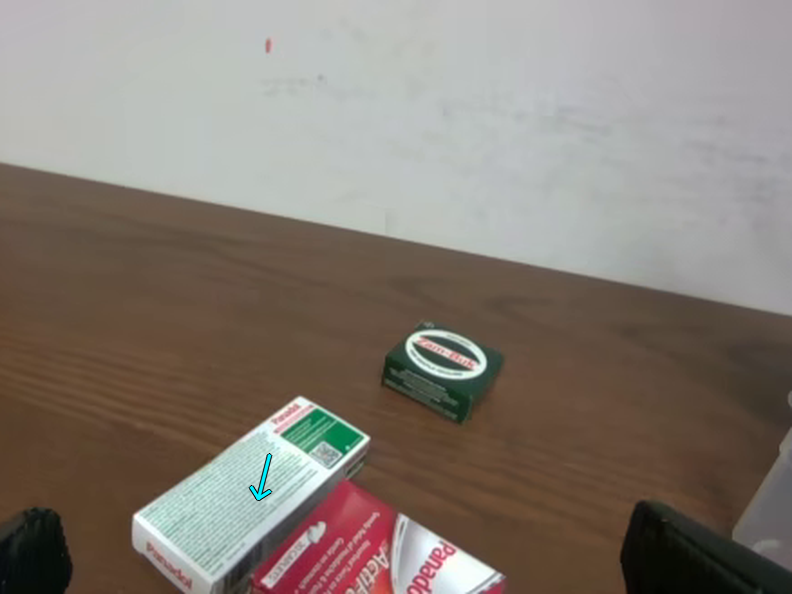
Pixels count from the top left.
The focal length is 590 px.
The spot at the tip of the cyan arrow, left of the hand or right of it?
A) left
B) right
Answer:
A
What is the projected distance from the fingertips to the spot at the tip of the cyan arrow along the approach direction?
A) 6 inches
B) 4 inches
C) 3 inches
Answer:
A
